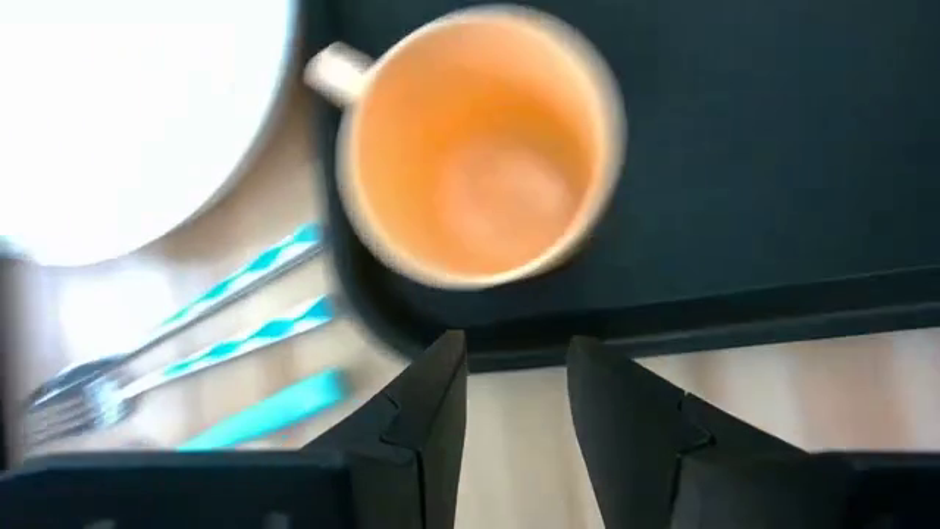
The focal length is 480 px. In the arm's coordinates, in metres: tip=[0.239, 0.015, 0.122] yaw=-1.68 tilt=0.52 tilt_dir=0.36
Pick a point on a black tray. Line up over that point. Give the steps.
Black tray: at (761, 243)
Where the gripper would land: (561, 334)
Error right in the image ≈ 0.089 m
Error up in the image ≈ 0.040 m
Image right, in the arm's axes = (cos(yaw), sin(yaw)) = (cos(-1.68), sin(-1.68)) = (-0.109, -0.994)
Image up, in the arm's axes = (-sin(yaw), cos(yaw)) = (0.994, -0.109)
Move = error right × image right + error up × image up = 0.089 × (-0.109, -0.994) + 0.040 × (0.994, -0.109) = (0.030, -0.093) m
New position = tip + move = (0.239, 0.015) + (0.030, -0.093) = (0.269, -0.078) m
Distance to move = √(0.030² + (-0.093)²) = 0.098 m
Lined up before the move (within 0.02 m)? 0.098 ≥ 0.02, so no
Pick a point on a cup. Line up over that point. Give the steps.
Cup: at (432, 178)
Where the gripper would land: (561, 334)
Error right in the image ≈ -0.047 m
Error up in the image ≈ 0.065 m
Image right, in the arm's axes = (cos(yaw), sin(yaw)) = (cos(-1.68), sin(-1.68)) = (-0.109, -0.994)
Image up, in the arm's axes = (-sin(yaw), cos(yaw)) = (0.994, -0.109)
Move = error right × image right + error up × image up = -0.047 × (-0.109, -0.994) + 0.065 × (0.994, -0.109) = (0.070, 0.040) m
New position = tip + move = (0.239, 0.015) + (0.070, 0.040) = (0.309, 0.055) m
Distance to move = √(0.070² + 0.040²) = 0.081 m
Lined up before the move (within 0.02 m)? 0.081 ≥ 0.02, so no
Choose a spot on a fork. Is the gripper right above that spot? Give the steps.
Fork: at (93, 404)
Where the gripper would land: (561, 334)
Error right in the image ≈ -0.280 m
Error up in the image ≈ -0.044 m
Image right, in the arm's axes = (cos(yaw), sin(yaw)) = (cos(-1.68), sin(-1.68)) = (-0.109, -0.994)
Image up, in the arm's axes = (-sin(yaw), cos(yaw)) = (0.994, -0.109)
Move = error right × image right + error up × image up = -0.280 × (-0.109, -0.994) + (-0.044) × (0.994, -0.109) = (-0.013, 0.283) m
New position = tip + move = (0.239, 0.015) + (-0.013, 0.283) = (0.226, 0.298) m
Distance to move = √((-0.013)² + 0.283²) = 0.283 m
Lined up (within 0.02 m)? 0.283 ≥ 0.02, so no
